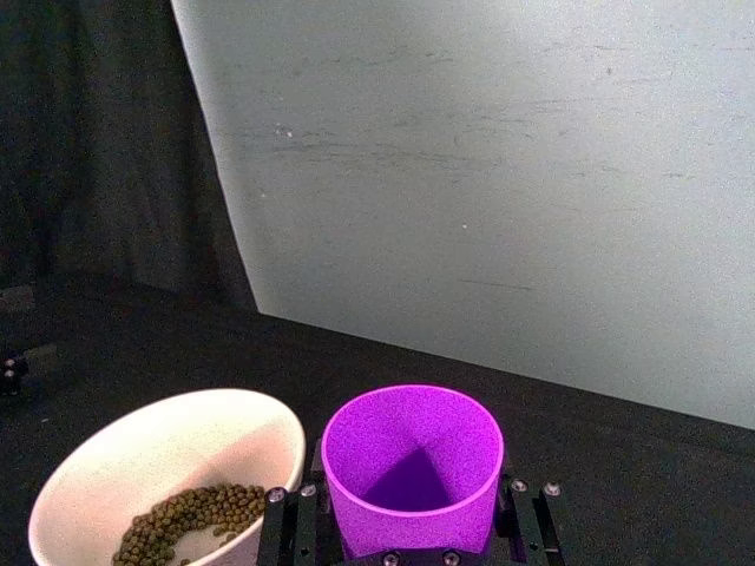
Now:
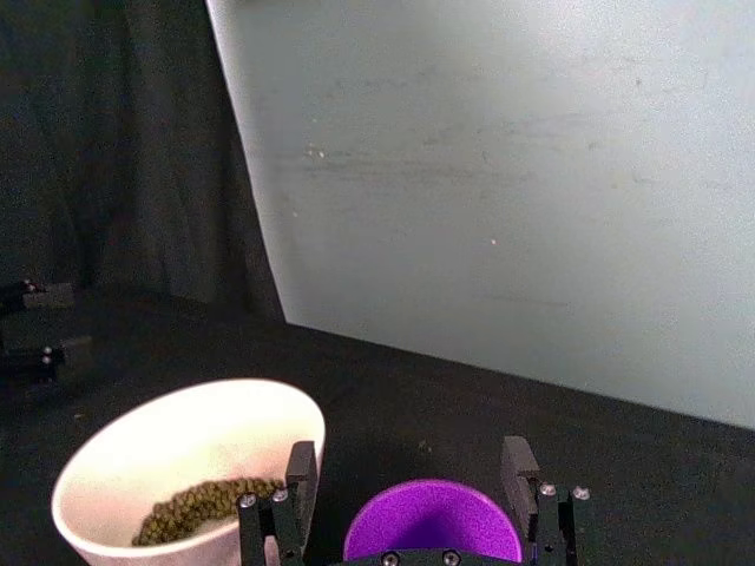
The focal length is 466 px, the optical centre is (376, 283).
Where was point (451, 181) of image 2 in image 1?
[422, 164]
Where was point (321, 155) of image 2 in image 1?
[289, 134]
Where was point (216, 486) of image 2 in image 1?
[195, 494]
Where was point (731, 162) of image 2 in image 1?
[694, 152]
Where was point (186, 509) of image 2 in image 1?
[167, 521]
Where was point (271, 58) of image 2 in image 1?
[234, 31]
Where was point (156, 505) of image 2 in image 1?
[135, 518]
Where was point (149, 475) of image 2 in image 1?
[127, 491]
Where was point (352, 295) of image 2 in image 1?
[323, 278]
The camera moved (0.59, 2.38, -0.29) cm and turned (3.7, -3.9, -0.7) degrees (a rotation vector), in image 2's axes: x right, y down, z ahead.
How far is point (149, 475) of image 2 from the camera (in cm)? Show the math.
Match in image 1: (127, 491)
Lens distortion: small
Corrected for the turn = (127, 491) rotated by (-3.7, 3.9, 0.7) degrees = (157, 517)
Parallax in y = 517 − 475 = 42 px
Pixels from centre = 517 − 283 = 234 px
Depth = (focal length × move down − pixels from centre × move ahead) / parallax = (466 × 2.38 − 234 × (-0.29)) / 42 = (1109.08 − (-67.86)) / 42 = 1176.94 / 42 = 28.0 cm
